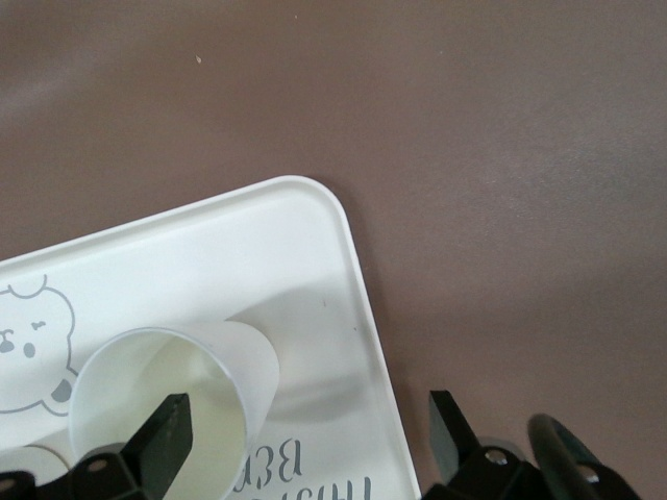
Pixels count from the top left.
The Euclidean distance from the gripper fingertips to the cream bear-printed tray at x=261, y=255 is 9.9cm.
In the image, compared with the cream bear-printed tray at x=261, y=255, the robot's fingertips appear lower.
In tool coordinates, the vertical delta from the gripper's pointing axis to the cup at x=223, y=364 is 1.9cm up.
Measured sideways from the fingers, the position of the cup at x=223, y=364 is 3.2cm to the left.
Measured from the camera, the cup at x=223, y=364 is 15.2cm away.
